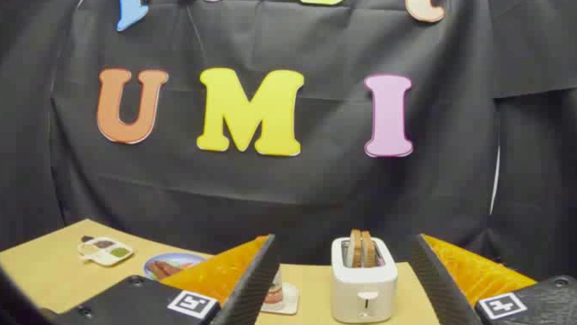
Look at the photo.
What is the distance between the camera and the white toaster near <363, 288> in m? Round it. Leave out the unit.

0.42

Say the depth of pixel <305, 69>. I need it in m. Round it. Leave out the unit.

0.80

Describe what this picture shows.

A two-jawed gripper faces a light wooden table with a toaster and some dishes on it, in front of a black cloth backdrop hung with colourful letters.

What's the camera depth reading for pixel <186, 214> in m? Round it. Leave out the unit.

0.87

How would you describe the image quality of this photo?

Evenly lit but slightly soft

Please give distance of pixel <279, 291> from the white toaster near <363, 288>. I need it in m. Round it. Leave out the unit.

0.19

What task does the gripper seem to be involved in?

It seems to be handling bread at a toaster, perhaps as part of preparing breakfast.

